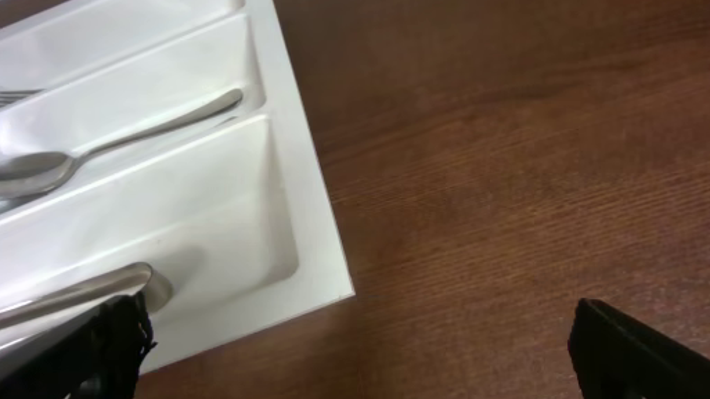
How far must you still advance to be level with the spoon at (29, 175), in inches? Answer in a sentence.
The gripper's remaining advance to be level with the spoon at (29, 175) is 8in.
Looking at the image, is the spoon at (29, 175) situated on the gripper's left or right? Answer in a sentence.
From the hand's current position, the spoon at (29, 175) is to the left.
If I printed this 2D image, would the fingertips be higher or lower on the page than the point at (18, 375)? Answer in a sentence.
The fingertips are higher in the 2D image.
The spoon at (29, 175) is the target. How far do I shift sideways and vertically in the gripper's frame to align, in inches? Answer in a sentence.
The alignment correction needed for the spoon at (29, 175) in the gripper frame is 9in left and 3in down.
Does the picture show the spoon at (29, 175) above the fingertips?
Yes.
